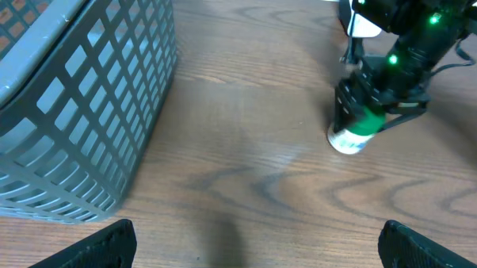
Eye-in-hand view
Q1. How far does the TCP still need to travel forward to reach the level of the bottle?
a: 0.297 metres b: 0.154 metres
A1. a: 0.297 metres

Q2. Where does the bottle sit, left or right, with respect to the gripper?
a: left b: right
A2. b: right

